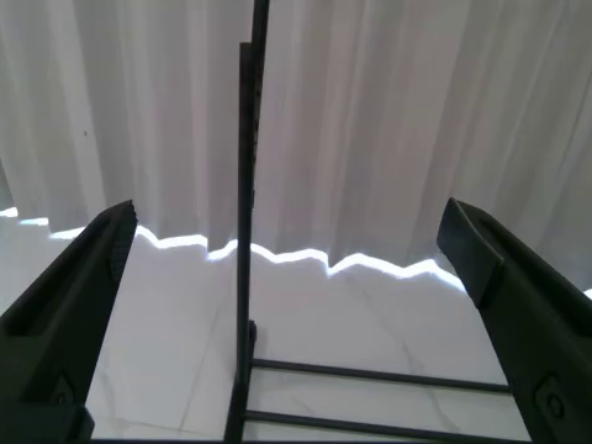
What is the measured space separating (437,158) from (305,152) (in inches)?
14.35

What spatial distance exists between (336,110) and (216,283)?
608 mm

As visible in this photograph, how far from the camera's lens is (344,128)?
111.5 centimetres

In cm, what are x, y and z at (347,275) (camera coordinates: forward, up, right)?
(130.3, -17.3, 16.0)

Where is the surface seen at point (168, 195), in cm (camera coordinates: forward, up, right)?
(122.3, 8.2, -40.0)

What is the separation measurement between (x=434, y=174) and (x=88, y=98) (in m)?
0.991

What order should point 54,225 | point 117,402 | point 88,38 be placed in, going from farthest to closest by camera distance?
point 54,225
point 88,38
point 117,402

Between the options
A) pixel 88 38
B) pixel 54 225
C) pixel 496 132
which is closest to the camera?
pixel 88 38

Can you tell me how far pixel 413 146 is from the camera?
1147 millimetres

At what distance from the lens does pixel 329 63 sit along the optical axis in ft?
3.456

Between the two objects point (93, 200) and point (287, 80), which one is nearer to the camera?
point (287, 80)

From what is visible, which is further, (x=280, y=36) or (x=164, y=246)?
(x=164, y=246)

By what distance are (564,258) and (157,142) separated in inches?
51.53

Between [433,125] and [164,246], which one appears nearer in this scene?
[433,125]

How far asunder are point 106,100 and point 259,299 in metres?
0.716

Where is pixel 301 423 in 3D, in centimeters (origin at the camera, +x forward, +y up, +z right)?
(86.3, -43.6, 1.1)

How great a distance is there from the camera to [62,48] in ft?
3.228

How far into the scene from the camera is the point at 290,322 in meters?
1.110

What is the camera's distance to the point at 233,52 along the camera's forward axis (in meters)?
1.032

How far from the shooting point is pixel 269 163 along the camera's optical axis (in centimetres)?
118.0

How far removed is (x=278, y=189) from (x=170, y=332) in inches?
20.09

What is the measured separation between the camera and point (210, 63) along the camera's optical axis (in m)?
1.033

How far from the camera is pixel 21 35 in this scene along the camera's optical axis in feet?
3.221
